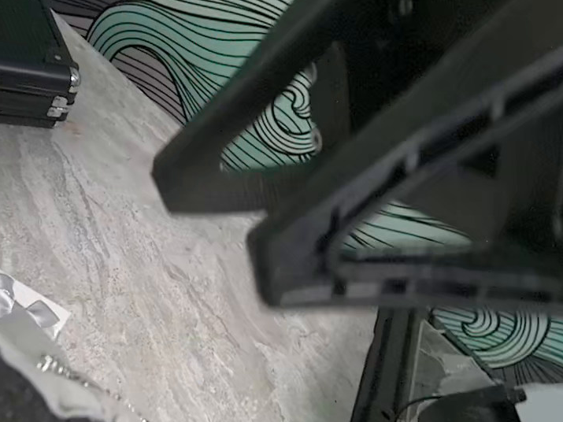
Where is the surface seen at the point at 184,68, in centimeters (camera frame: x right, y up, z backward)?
(-13.2, 17.2, -68.7)

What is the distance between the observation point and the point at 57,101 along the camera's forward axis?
1.544 ft

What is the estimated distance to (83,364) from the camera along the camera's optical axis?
14.54 inches

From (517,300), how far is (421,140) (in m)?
0.044

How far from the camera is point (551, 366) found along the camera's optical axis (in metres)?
0.728

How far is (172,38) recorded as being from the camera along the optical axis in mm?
675

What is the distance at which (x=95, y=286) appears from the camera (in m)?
0.419

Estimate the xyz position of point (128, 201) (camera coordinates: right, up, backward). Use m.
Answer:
(-0.154, 0.009, -0.506)

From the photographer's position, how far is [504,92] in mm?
104

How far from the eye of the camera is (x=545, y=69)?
10.4cm

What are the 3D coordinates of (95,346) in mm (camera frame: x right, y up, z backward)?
(-145, -99, -385)

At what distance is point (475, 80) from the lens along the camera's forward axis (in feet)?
0.345

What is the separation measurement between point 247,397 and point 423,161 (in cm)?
38.7

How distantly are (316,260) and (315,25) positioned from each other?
0.235 ft

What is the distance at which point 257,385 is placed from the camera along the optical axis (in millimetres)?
469
